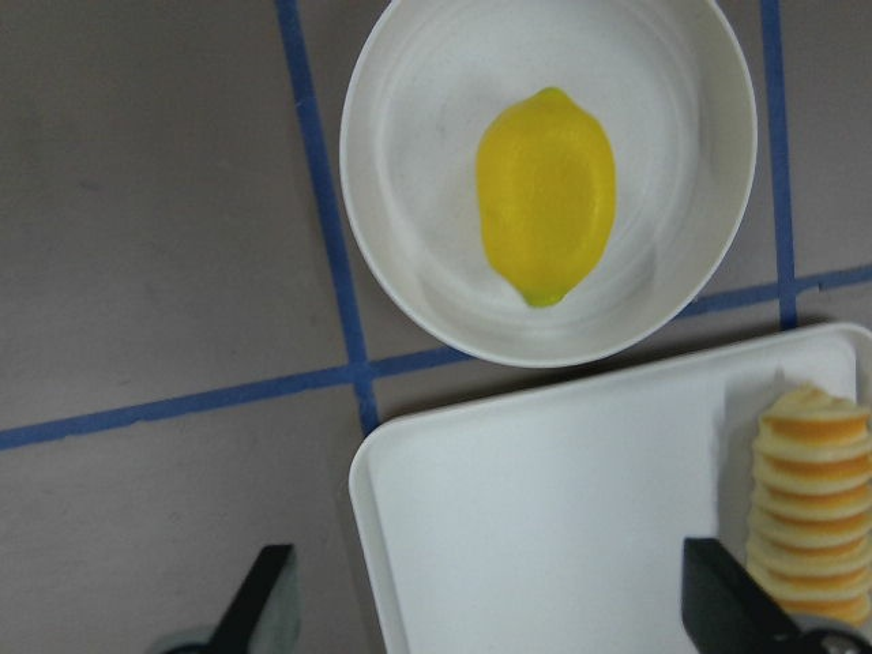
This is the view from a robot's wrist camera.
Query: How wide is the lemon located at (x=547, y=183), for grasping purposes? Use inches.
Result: 2.2
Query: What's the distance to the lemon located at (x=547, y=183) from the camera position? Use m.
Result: 0.250
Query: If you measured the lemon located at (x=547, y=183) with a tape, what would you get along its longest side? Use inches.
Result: 3.5
